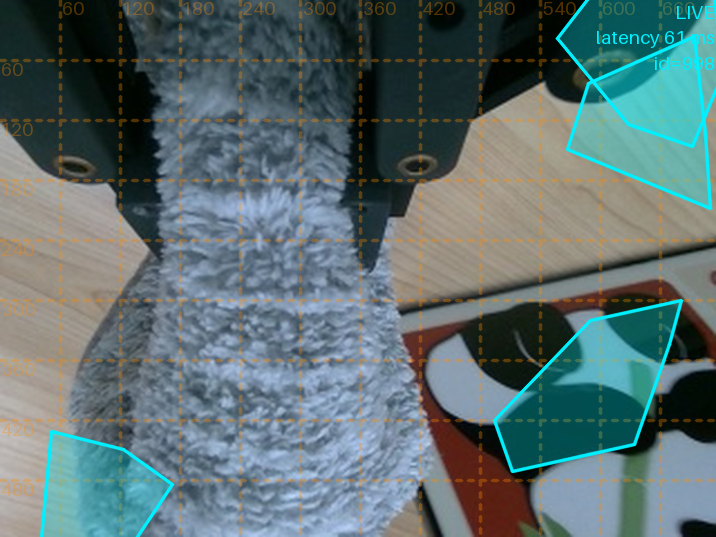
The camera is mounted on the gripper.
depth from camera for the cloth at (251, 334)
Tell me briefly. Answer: About 71 mm.
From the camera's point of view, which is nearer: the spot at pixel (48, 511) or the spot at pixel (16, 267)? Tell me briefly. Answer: That's the spot at pixel (16, 267).
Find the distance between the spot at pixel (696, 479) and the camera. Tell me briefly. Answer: 183 mm.
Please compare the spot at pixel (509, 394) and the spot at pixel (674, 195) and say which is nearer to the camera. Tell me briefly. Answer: The spot at pixel (509, 394) is nearer.
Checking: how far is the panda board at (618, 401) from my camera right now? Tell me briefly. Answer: 206 mm from the camera.
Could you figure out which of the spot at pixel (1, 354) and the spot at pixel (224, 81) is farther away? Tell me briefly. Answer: The spot at pixel (1, 354), it's more distant.
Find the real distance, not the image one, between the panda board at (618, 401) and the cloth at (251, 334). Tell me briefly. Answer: Close to 187 mm.
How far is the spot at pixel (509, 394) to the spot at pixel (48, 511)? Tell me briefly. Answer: I get 230 mm.
